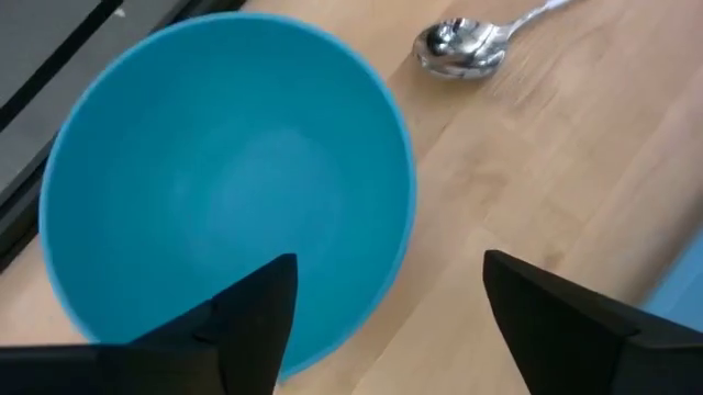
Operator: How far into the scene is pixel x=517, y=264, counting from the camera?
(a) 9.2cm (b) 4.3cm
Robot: a
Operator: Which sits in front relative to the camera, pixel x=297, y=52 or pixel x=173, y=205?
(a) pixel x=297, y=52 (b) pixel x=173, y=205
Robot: a
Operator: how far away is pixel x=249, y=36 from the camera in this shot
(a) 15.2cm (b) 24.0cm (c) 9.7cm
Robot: a
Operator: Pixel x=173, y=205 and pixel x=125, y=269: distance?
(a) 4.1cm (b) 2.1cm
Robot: a
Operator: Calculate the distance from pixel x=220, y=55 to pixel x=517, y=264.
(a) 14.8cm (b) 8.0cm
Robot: a
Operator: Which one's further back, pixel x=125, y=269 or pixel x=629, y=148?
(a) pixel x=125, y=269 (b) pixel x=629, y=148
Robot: b
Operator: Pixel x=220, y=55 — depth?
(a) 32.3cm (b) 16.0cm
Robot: b
